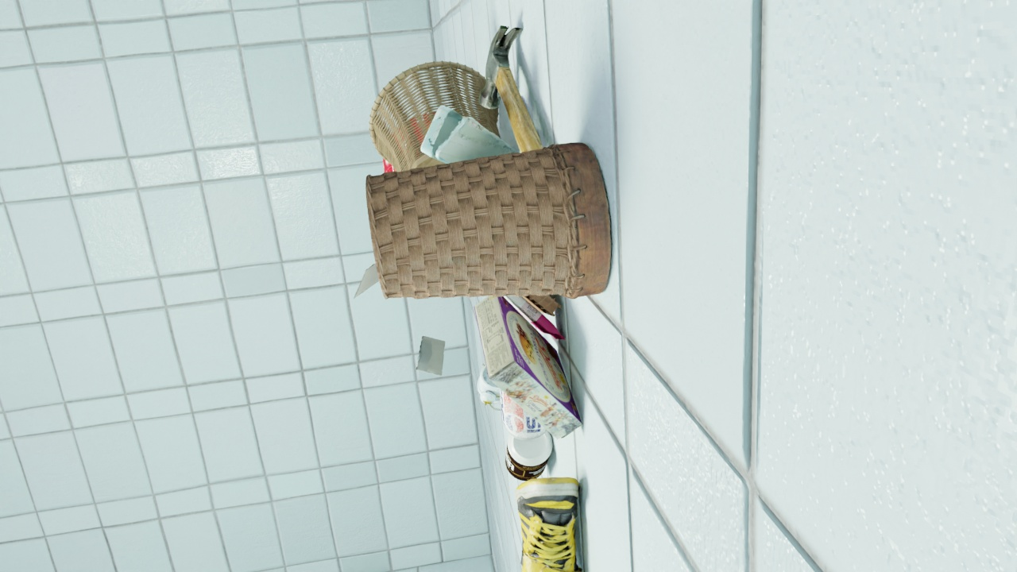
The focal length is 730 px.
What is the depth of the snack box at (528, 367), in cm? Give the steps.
Edge pixels: (475, 312), (580, 425)
Physical size ≈ 19.4 cm
Size in pixels = sqrt((580 - 475)^2 + (425 - 312)^2) = 154 px
Distance = focal length * physical size / size in pixels = 730 * 19.4 / 154 = 92.0 cm
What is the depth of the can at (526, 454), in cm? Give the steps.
Edge pixels: (529, 437), (528, 479)
Physical size ≈ 7.0 cm
Size in pixels = sqrt((529 - 528)^2 + (479 - 437)^2) = 42 px
Distance = focal length * physical size / size in pixels = 730 * 7.0 / 42 = 121.7 cm
